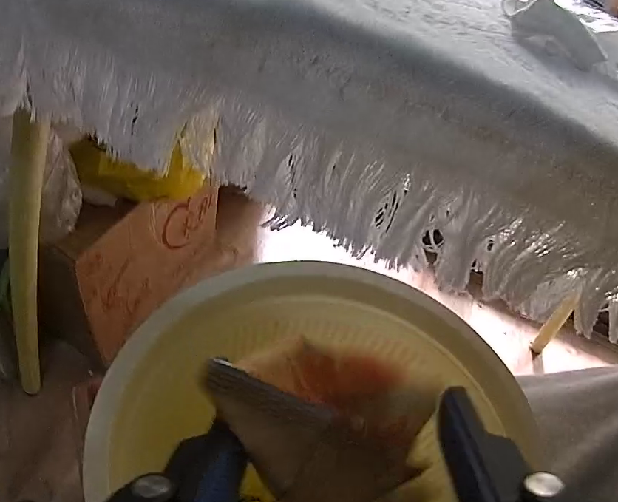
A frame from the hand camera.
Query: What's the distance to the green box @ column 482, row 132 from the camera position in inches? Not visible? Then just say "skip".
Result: skip
Query: Calculate the distance from pixel column 398, row 163 to the white fringed tablecloth @ column 276, row 58. (Unit: inches)
Not visible? Then just say "skip".
Result: 3.0 inches
